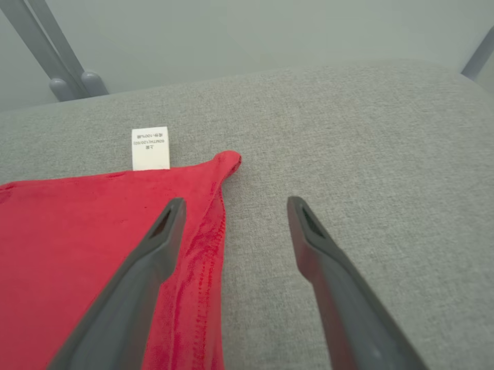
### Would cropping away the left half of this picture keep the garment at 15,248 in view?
no

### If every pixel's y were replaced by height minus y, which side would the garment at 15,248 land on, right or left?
left

